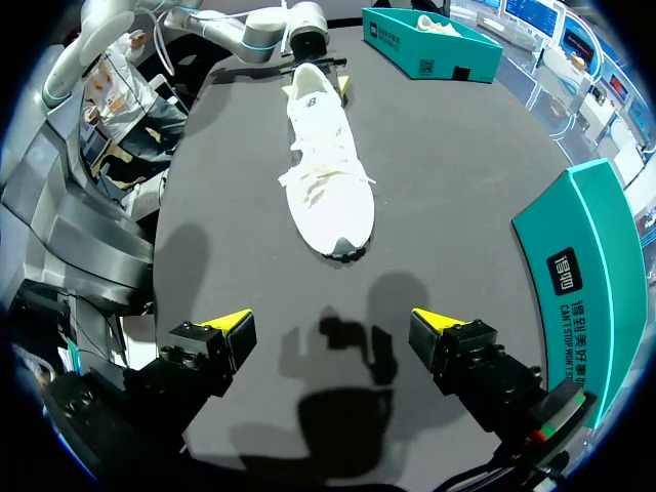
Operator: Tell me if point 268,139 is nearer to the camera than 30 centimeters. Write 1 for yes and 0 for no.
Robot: 0
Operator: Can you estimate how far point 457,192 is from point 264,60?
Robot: 58.6 centimeters
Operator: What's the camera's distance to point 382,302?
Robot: 24.3 centimeters
